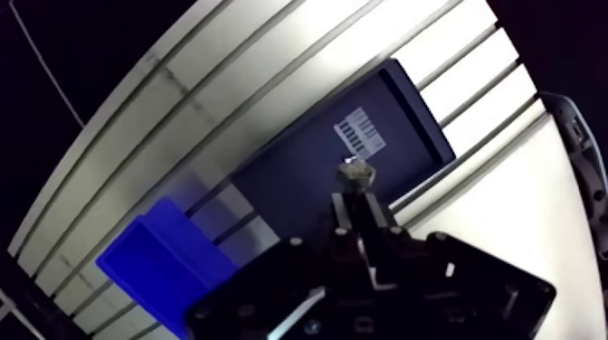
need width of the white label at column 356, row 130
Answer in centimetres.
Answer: 3.7 centimetres
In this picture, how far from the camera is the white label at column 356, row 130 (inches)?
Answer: 14.1 inches
